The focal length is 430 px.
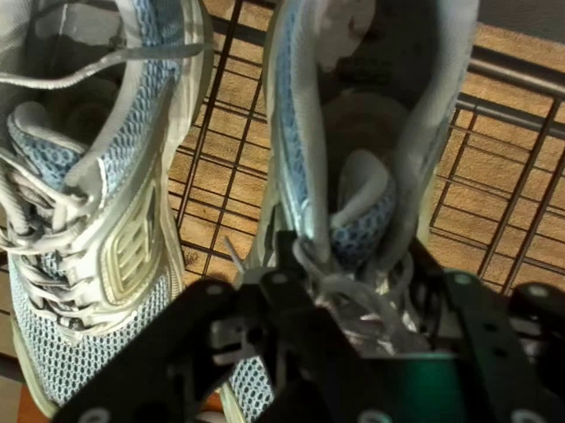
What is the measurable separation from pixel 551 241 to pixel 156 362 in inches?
23.22

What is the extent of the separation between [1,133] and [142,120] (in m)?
0.052

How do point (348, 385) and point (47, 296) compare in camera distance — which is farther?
point (47, 296)

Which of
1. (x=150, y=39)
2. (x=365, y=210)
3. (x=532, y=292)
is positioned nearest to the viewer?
(x=532, y=292)

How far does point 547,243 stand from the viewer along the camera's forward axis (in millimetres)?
556

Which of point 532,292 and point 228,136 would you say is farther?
point 228,136

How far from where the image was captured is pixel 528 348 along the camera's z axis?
11.8cm

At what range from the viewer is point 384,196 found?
0.505 ft

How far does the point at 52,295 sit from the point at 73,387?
2.35 inches

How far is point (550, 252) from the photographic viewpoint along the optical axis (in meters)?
0.558

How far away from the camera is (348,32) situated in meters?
0.176

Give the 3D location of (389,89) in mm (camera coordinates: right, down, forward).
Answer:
(44, -51, 182)

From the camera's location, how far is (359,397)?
74mm

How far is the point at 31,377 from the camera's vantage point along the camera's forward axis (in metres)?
0.237

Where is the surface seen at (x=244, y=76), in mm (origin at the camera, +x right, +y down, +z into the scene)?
(-48, -170, 542)

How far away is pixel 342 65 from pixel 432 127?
47 mm

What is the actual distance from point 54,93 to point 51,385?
0.157 m

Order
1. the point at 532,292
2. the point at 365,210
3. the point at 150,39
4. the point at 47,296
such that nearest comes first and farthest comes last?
1. the point at 532,292
2. the point at 365,210
3. the point at 150,39
4. the point at 47,296

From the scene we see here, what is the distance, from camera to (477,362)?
8.6 centimetres

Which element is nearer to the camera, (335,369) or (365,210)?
(335,369)

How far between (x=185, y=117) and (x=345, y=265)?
0.130 meters

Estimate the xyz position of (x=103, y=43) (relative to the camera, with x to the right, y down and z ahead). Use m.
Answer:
(-0.094, -0.089, 0.225)

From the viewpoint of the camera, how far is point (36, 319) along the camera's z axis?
0.228 m
